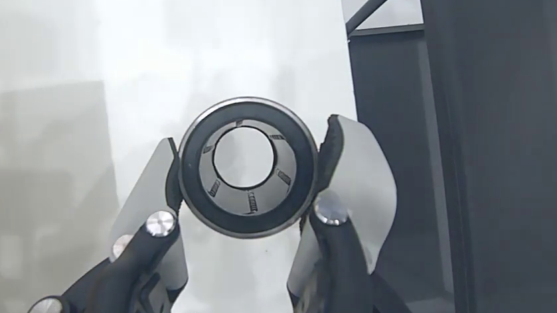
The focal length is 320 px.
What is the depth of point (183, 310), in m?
0.223
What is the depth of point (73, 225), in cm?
21.7
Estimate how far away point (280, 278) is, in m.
0.225
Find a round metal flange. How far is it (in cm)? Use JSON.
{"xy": [266, 207], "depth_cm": 11.5}
